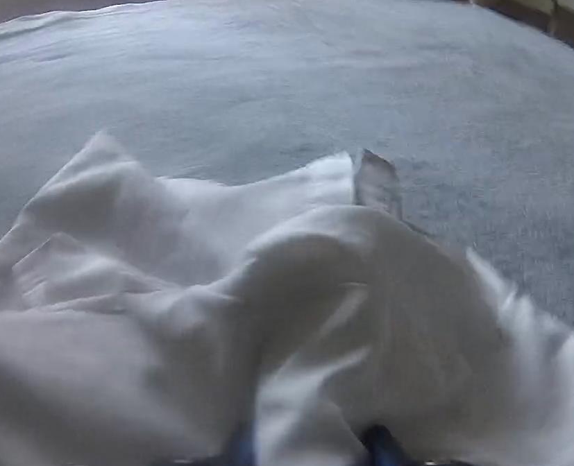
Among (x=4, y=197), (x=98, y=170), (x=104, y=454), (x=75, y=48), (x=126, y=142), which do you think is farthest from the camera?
(x=75, y=48)

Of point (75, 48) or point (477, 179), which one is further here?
point (75, 48)

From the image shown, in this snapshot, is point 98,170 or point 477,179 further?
point 477,179

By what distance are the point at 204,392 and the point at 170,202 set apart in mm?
119

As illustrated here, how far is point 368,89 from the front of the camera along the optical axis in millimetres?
485

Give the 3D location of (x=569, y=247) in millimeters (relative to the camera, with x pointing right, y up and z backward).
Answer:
(175, -4, -286)

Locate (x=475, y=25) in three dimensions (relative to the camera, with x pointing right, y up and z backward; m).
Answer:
(0.342, 0.401, -0.862)

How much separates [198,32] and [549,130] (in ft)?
1.474

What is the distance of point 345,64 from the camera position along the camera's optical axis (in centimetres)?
54.9

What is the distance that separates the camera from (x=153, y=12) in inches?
30.02

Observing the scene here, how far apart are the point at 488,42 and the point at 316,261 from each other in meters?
0.739

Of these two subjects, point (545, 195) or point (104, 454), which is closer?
point (104, 454)

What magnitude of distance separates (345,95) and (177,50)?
0.231 m

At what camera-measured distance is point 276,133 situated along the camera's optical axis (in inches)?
15.26

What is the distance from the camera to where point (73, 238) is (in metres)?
0.233

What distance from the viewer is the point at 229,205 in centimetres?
24.1

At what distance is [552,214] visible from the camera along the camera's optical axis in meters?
0.317

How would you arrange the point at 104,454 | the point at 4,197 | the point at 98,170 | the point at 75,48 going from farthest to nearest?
the point at 75,48 > the point at 4,197 > the point at 98,170 > the point at 104,454

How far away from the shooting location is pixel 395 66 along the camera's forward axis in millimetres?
560

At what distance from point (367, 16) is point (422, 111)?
16.23 inches

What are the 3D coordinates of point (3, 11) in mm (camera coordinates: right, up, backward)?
(-830, 686, -1248)

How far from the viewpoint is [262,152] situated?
14.15 inches

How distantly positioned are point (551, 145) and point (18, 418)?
0.458 metres
